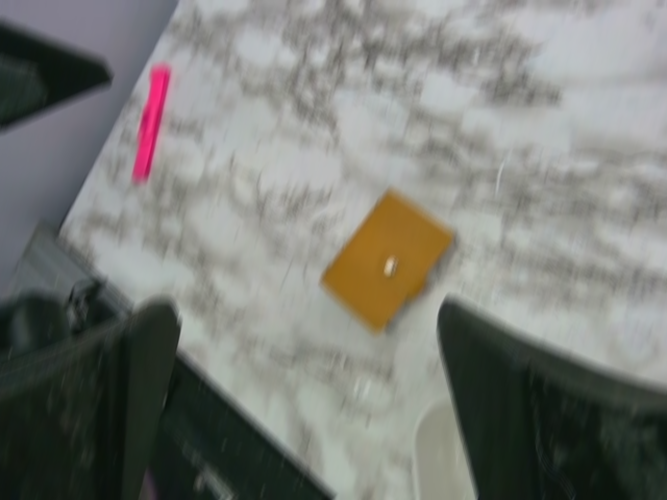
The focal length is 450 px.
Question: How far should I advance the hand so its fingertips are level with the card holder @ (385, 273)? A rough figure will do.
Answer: ~15 cm.

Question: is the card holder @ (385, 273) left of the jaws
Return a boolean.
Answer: False

